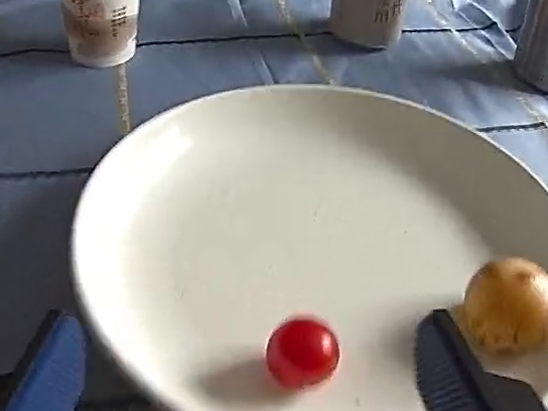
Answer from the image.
**Along the camera's axes, how far is it from the red tomato @ x=303, y=351 to the white plate @ x=247, y=210 in each of left/right, up/down and forward/back? Measure in m. Roughly is fine.**
0.02 metres to the left; 0.05 metres up; 0.10 metres forward

**Quick check: is the red tomato @ x=303, y=351 narrow enough for fingers that open to 0.01 metres? True or false?**
false

